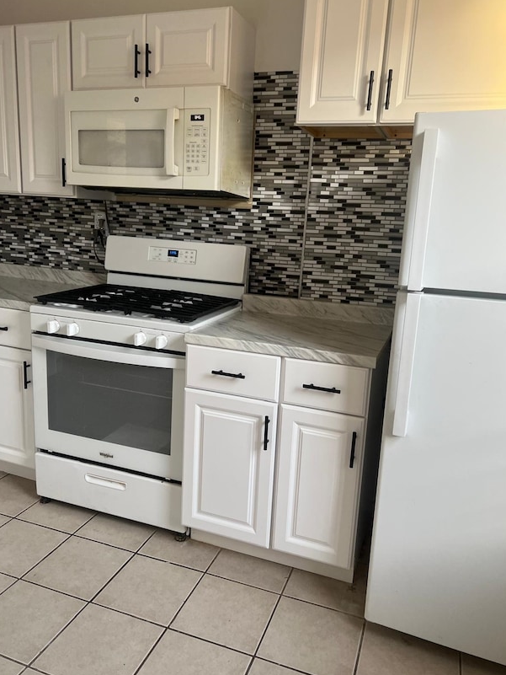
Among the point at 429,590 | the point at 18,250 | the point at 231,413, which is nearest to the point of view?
the point at 429,590

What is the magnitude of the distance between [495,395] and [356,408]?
44 cm

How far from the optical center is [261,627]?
1790 millimetres

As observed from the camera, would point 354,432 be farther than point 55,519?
No

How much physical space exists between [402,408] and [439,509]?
0.32 m

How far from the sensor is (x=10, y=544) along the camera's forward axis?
212cm

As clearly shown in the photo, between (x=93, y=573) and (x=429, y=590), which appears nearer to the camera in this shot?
(x=429, y=590)

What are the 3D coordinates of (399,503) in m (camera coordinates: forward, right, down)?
(1.66, 0.44, 0.50)

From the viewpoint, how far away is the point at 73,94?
7.50 feet

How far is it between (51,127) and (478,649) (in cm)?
258

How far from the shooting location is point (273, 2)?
2.30m

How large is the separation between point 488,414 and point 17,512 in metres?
1.92

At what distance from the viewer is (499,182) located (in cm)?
139

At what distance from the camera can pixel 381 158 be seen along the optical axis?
2.22 m

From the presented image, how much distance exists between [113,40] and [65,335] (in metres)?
1.25

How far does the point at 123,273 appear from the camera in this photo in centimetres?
268

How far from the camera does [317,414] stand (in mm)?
1837

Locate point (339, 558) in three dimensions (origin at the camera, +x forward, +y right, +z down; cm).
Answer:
(191, 30, 76)

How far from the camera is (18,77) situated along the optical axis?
8.13 ft

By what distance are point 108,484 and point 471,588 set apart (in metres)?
1.39

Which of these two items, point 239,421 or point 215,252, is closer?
point 239,421

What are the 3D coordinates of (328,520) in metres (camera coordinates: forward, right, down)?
(1.89, 0.26, 0.63)

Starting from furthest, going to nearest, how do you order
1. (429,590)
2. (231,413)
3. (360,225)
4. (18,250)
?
(18,250)
(360,225)
(231,413)
(429,590)
